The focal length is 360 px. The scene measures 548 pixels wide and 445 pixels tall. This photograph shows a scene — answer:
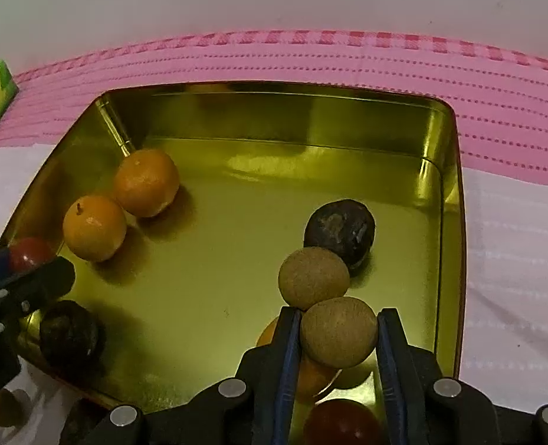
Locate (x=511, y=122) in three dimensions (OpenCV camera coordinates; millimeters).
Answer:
(167, -74, 214)

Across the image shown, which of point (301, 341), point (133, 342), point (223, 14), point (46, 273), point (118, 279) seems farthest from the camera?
point (223, 14)

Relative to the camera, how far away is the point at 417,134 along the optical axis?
0.189 m

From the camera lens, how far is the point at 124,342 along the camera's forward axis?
17.8 centimetres

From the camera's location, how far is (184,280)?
19.3 cm

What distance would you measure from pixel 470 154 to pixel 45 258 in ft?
0.841

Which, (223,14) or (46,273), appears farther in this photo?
(223,14)

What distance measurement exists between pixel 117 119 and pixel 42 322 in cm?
15.4

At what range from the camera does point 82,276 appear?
0.207 meters

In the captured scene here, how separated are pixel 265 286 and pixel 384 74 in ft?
0.633

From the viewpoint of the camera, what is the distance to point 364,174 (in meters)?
0.210

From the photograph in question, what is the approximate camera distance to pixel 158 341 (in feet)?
0.575

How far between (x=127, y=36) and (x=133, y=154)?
25.4 centimetres

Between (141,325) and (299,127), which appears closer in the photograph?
(141,325)

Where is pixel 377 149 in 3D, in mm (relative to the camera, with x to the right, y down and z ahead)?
(61, -45, 211)

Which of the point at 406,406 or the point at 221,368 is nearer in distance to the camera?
the point at 406,406

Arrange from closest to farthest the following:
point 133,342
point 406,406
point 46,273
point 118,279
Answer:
point 406,406, point 46,273, point 133,342, point 118,279

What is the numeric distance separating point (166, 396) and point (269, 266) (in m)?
0.086

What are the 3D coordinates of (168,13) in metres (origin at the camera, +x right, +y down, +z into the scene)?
(-0.122, -0.221, 0.335)

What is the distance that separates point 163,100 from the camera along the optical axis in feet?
0.750

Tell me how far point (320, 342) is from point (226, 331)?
0.079m

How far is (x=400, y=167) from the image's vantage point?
0.680 feet

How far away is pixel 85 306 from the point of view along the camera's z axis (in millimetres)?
194
